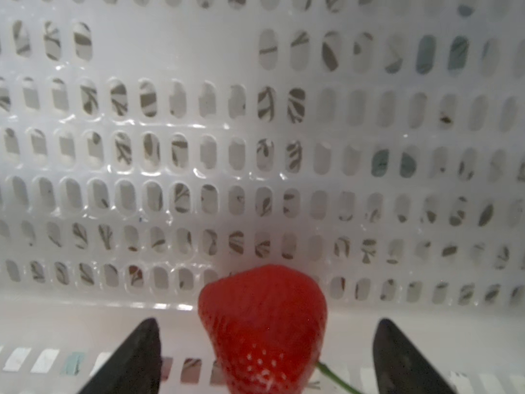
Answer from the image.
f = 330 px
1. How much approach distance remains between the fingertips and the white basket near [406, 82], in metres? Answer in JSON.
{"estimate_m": 0.038}
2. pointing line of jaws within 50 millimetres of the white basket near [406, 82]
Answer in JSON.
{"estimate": false}
